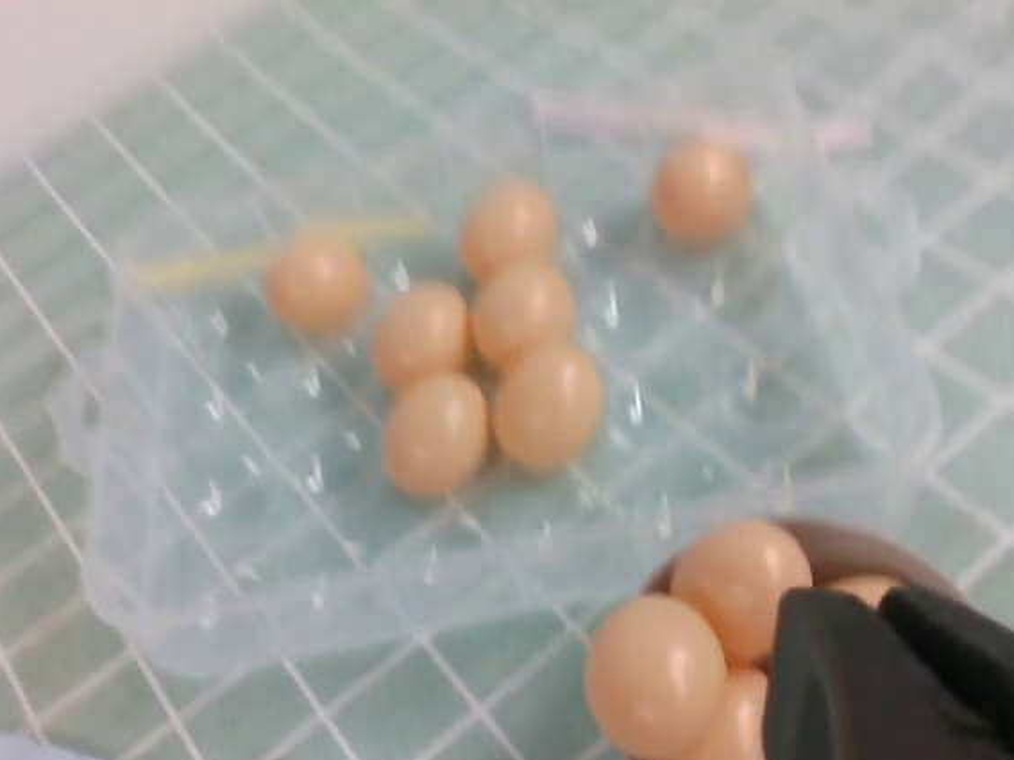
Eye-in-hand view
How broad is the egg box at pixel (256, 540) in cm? 36.6
